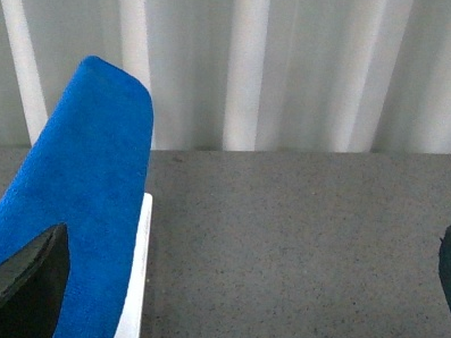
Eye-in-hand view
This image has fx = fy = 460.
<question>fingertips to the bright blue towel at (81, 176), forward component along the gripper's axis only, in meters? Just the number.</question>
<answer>0.161</answer>
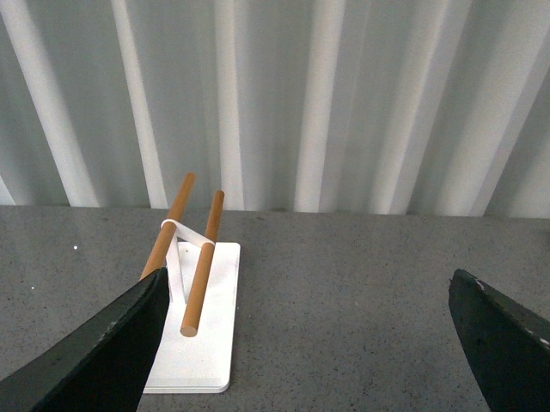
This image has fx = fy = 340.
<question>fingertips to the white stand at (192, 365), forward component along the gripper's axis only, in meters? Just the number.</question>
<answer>0.164</answer>
